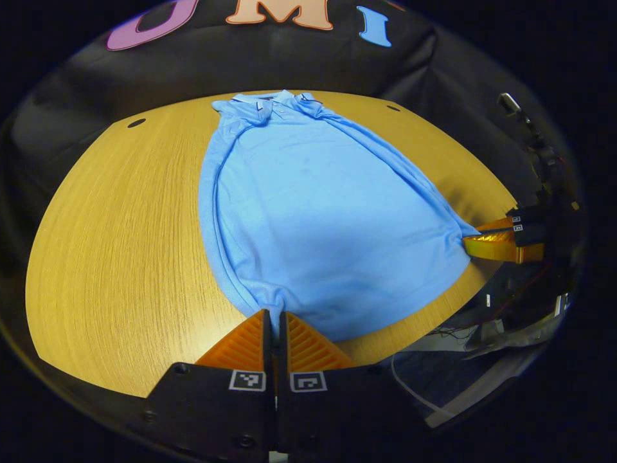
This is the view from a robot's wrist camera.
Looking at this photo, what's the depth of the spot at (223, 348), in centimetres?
Close to 8.4 cm.

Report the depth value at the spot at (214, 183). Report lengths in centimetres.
About 19.9 cm.

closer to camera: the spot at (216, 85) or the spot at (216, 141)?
The spot at (216, 141), it seems.

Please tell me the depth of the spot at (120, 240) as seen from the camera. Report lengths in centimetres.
I'd say 14.3 cm.

